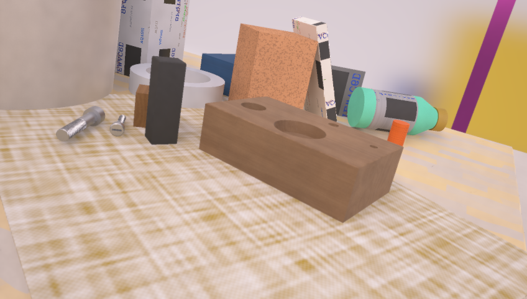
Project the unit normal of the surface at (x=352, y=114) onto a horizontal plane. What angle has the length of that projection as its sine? Approximately 90°.
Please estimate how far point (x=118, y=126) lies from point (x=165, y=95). Approximately 0.048 m.
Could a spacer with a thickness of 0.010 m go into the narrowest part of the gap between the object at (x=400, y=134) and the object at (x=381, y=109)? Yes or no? Yes.
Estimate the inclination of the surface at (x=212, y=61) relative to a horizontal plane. Approximately 90°.
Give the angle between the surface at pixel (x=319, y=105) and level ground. Approximately 68°.
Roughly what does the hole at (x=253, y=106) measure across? Approximately 0.022 m.
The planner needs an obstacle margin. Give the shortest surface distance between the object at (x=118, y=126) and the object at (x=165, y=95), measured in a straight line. Approximately 0.016 m.
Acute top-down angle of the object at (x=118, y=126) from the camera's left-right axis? Approximately 80°.
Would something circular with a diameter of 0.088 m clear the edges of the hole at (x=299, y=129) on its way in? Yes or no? No.
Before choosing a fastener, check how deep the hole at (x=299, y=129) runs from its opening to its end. Approximately 0.010 m.
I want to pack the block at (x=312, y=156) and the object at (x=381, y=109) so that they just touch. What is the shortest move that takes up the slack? Approximately 0.136 m.
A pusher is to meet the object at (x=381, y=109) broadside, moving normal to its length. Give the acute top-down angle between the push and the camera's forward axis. Approximately 8°.
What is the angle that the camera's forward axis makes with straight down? Approximately 70°.
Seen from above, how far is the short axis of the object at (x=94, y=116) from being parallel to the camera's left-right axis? Approximately 1°.
